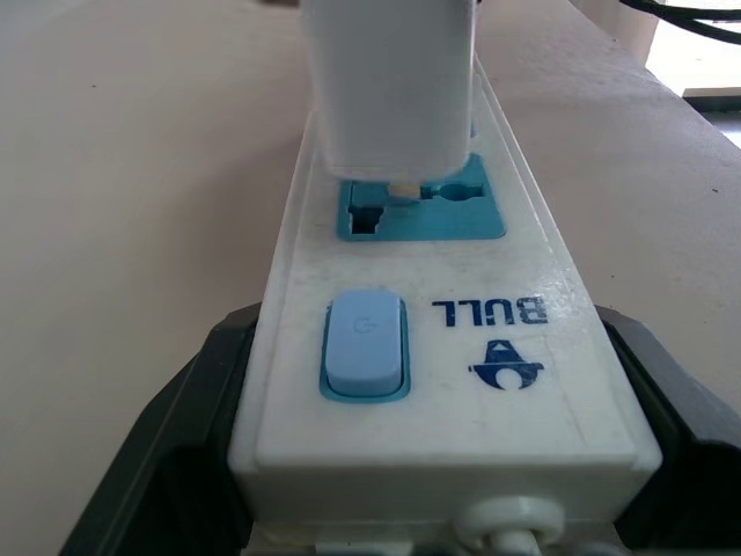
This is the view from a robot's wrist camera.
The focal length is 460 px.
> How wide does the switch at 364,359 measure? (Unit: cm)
~1.1 cm
